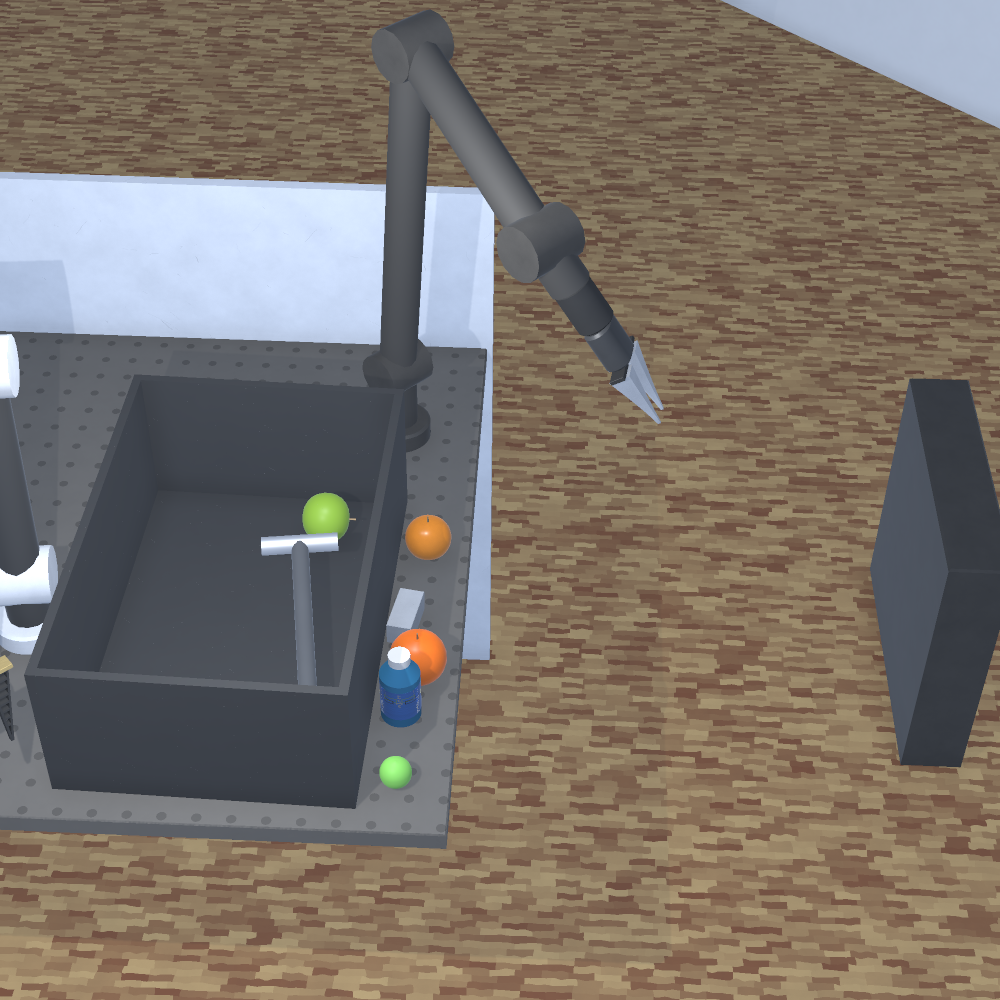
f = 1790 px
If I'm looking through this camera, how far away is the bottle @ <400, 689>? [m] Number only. 2.37
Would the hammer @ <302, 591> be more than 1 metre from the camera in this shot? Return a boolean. true
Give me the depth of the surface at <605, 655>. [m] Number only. 3.59
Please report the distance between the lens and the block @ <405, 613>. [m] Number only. 2.54
